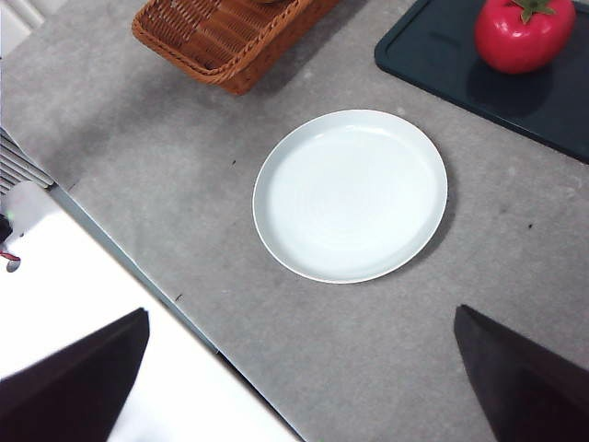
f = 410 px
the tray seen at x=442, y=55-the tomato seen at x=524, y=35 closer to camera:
The tomato.
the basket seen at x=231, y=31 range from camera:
54.7 cm.
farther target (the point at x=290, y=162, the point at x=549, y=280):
The point at x=290, y=162.
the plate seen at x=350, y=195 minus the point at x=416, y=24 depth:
-6.8 cm.
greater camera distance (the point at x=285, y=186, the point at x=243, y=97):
The point at x=243, y=97.
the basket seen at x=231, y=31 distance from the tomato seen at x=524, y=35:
35.1 cm.
